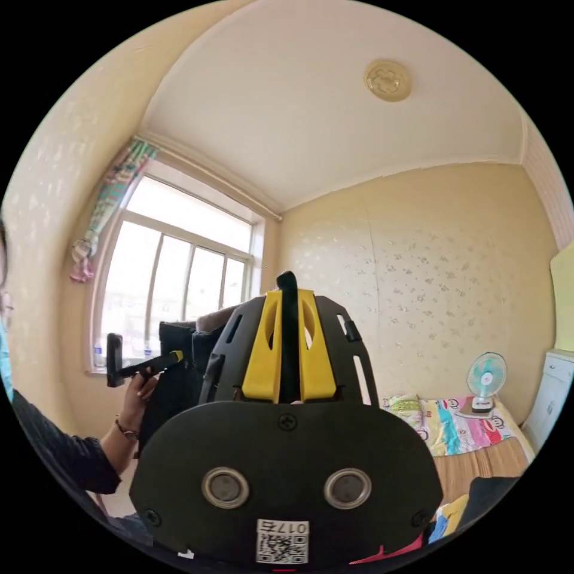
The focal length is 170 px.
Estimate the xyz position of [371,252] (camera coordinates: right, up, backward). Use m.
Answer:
(0.870, 0.427, -1.560)

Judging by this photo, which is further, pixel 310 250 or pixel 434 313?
pixel 310 250

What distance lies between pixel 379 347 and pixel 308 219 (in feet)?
5.768

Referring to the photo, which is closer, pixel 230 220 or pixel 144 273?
pixel 144 273

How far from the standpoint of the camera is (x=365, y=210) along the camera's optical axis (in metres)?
1.628

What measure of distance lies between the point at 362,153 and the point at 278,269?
70.66 inches

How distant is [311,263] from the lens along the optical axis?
198.8 centimetres

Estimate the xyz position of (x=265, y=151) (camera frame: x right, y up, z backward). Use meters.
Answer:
(-0.221, 1.537, -1.423)

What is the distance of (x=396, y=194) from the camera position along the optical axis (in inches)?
55.57

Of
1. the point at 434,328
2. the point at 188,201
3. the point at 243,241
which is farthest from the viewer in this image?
the point at 243,241

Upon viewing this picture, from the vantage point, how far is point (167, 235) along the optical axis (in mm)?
1436

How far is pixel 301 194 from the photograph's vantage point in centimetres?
208.9

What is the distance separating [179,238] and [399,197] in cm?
241.5

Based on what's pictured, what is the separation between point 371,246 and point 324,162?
3.603 feet

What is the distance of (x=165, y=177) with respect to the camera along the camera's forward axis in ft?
4.234

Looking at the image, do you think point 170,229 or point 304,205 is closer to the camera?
point 170,229

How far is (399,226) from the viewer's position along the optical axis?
4.555 ft

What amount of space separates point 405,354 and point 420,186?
5.710ft

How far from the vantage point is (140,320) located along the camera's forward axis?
46.54 inches

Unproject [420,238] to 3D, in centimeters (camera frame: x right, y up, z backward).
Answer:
(128.4, 52.6, -125.3)

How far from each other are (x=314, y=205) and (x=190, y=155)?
167.1 centimetres

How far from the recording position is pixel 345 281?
1.698 meters

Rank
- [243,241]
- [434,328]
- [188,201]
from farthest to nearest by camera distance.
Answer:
[243,241] > [188,201] > [434,328]
